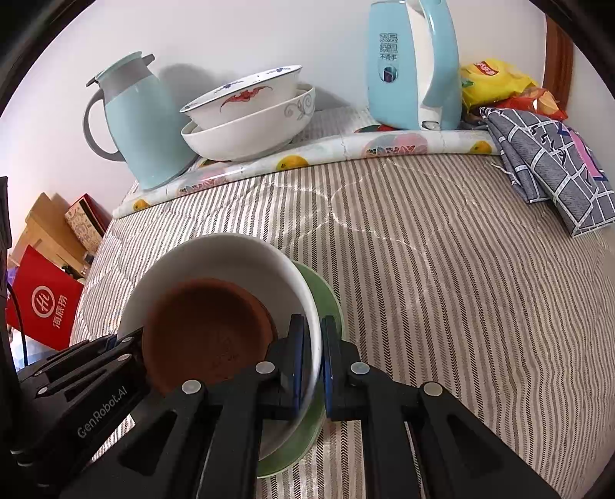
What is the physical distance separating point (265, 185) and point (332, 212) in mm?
94

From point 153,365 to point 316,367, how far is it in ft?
0.282

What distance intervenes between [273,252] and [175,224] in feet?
0.727

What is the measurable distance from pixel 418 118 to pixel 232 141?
0.232 meters

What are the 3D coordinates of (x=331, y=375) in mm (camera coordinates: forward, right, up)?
(75, 7, -40)

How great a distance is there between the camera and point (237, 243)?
4.87 inches

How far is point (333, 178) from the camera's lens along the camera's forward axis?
247 millimetres

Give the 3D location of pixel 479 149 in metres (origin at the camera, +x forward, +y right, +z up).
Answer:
(0.223, 0.214, 0.144)

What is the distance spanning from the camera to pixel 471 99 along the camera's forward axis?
0.239 metres

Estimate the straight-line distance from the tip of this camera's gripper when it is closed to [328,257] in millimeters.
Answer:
78

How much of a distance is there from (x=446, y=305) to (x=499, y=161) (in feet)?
0.790

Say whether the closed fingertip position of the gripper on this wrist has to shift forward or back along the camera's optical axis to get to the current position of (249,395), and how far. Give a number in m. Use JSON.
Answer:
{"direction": "back", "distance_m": 0.065}

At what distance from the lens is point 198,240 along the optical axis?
0.411ft

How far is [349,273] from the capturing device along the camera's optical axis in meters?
0.184

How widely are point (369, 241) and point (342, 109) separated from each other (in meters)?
0.296

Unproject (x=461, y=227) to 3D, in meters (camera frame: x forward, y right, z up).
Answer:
(0.187, 0.139, 0.032)

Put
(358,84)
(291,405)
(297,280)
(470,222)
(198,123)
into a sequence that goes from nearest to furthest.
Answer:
1. (291,405)
2. (297,280)
3. (470,222)
4. (198,123)
5. (358,84)

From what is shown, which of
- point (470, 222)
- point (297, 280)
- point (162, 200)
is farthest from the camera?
point (162, 200)

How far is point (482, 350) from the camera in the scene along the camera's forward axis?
0.424 ft

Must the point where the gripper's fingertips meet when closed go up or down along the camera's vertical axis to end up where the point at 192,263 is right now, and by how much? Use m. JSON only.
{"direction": "up", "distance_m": 0.036}

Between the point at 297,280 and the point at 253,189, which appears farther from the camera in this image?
the point at 253,189

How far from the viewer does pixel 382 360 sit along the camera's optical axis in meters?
0.144

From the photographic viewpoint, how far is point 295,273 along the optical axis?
0.104 meters

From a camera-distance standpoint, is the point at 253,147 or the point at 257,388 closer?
the point at 257,388

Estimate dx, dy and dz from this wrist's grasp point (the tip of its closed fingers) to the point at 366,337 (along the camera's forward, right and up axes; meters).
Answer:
(0.026, 0.036, -0.016)

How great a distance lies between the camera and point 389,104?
254 mm

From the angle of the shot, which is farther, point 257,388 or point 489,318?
point 489,318
